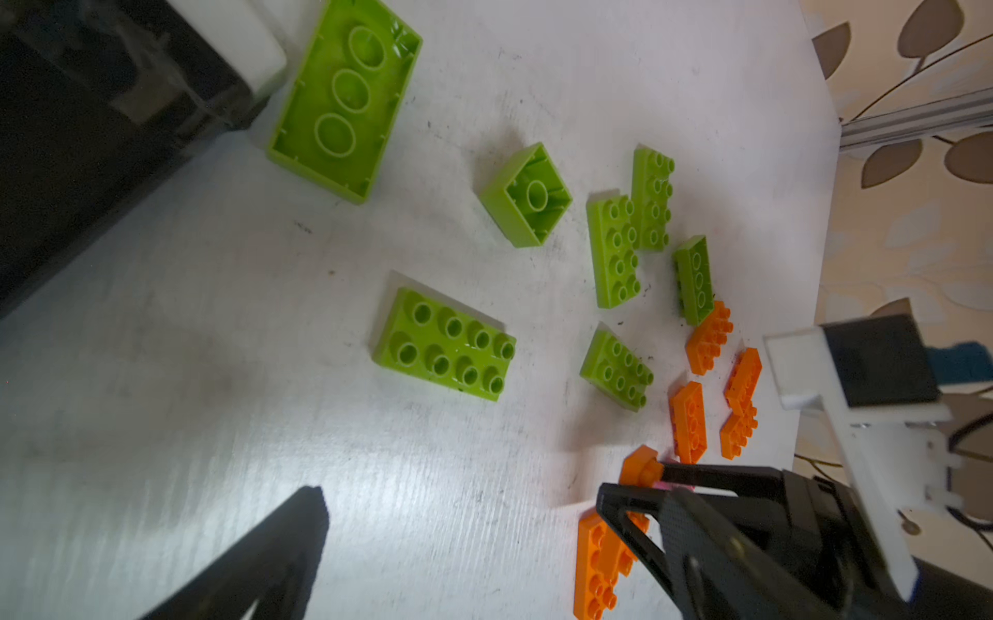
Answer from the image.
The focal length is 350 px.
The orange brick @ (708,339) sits 305 millimetres from the camera.
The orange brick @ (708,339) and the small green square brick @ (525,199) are 241 millimetres apart.
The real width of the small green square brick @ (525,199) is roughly 37 millimetres.
